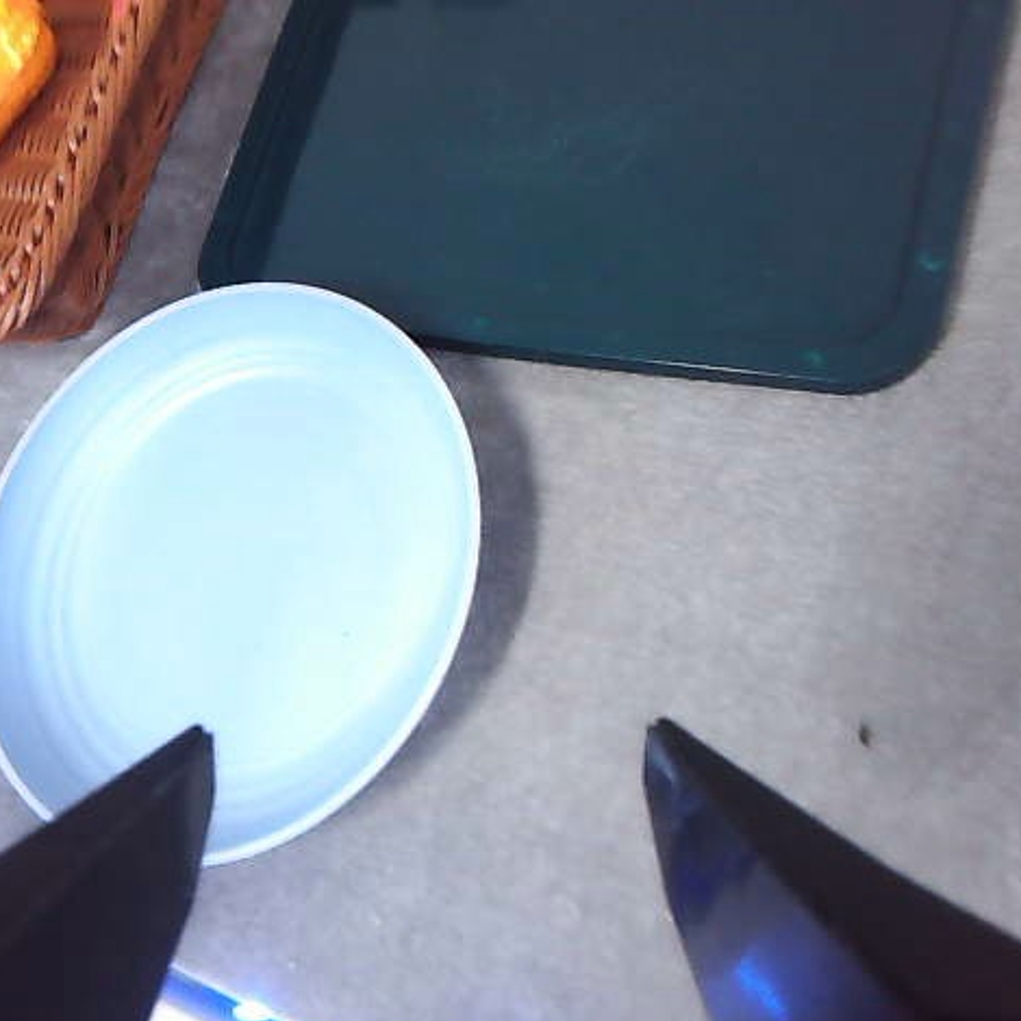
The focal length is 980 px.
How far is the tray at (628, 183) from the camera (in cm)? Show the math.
Actual span ≈ 27.0 cm
Edges: (222, 197), (974, 197)
Span in the image = 974 − 222 = 752 px
Distance from the camera = focal length × actual span / span in the image = 980 × 27.0 / 752 = 35.2 cm
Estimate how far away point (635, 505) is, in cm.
30.0
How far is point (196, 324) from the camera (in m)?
0.357
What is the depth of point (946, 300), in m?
0.280
